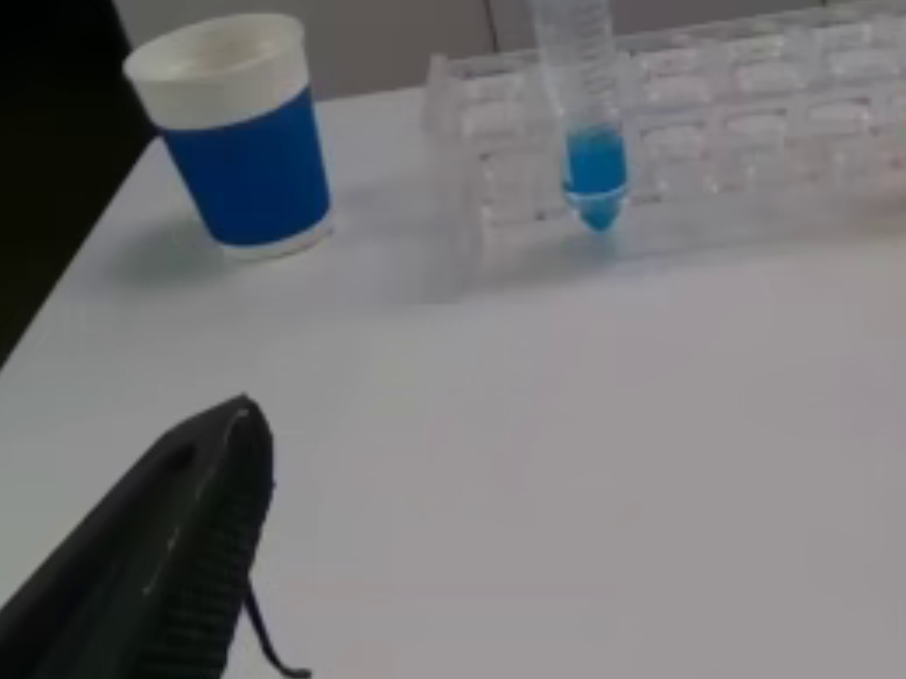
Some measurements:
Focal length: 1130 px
- How far does the blue-and-white paper cup seen at [222, 82] extend at its longest?
[A] 49 mm [B] 22 mm [C] 105 mm
- [C] 105 mm
- Width of the blue-and-white paper cup seen at [222, 82] please.
[A] 31 mm [B] 63 mm
- [B] 63 mm
- What's the camera's distance to the blue-and-white paper cup seen at [222, 82]?
[A] 225 mm [B] 466 mm
- [B] 466 mm
